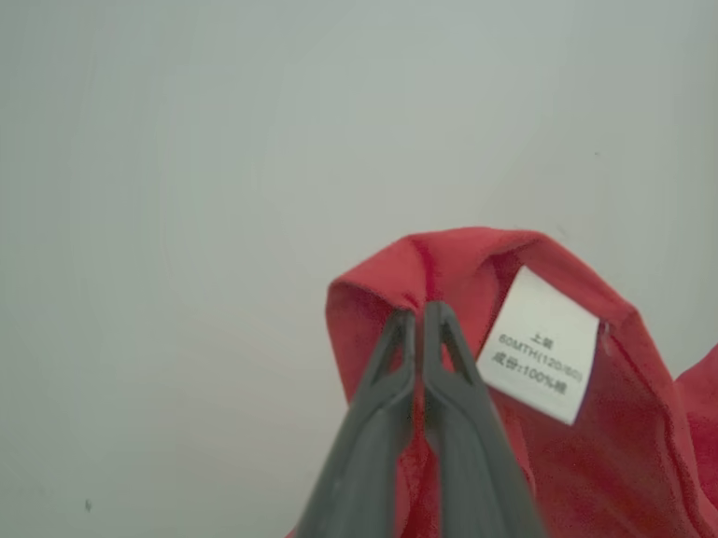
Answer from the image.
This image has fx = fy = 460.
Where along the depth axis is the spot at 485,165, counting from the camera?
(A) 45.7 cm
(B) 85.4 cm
A
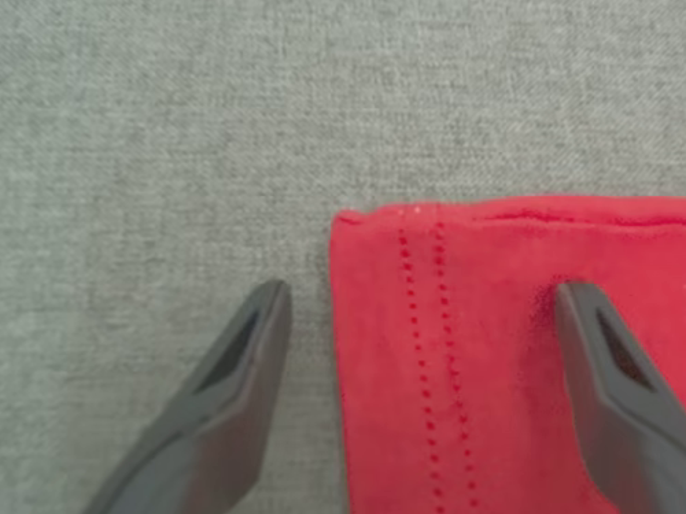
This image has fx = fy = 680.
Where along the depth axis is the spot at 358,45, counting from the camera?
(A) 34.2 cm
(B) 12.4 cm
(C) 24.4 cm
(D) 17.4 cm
B
